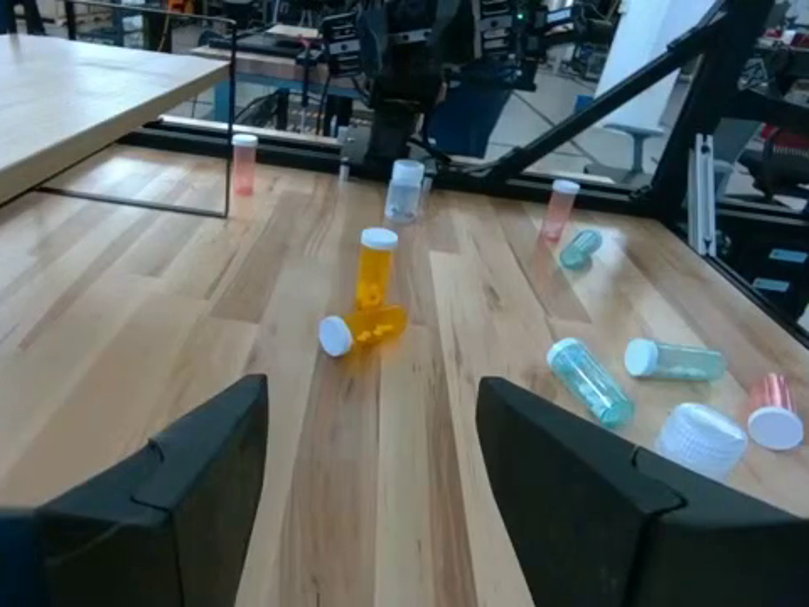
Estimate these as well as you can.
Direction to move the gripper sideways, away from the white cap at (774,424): left.
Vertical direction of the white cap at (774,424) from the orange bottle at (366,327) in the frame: down
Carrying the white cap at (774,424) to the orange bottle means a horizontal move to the left in the frame.
